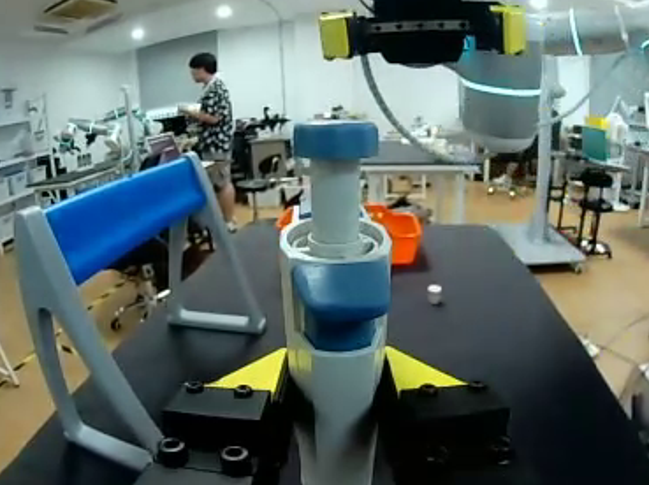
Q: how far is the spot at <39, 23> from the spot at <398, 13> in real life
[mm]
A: 4902mm
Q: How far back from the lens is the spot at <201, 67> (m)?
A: 2.759m
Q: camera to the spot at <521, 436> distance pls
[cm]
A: 31.7cm
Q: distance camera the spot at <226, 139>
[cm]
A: 294.1cm
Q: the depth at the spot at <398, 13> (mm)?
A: 221mm
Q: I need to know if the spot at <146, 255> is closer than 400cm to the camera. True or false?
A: true
